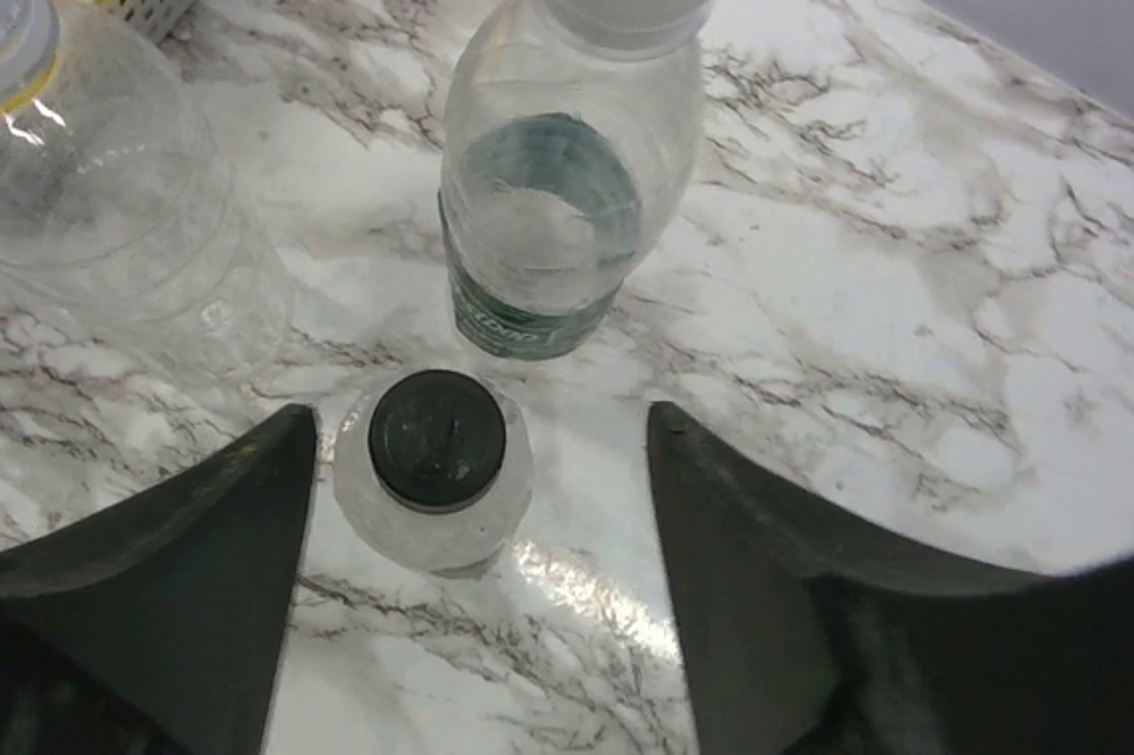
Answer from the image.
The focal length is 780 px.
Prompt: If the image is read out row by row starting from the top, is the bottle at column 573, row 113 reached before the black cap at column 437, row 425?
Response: yes

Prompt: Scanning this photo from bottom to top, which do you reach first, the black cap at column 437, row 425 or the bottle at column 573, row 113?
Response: the black cap

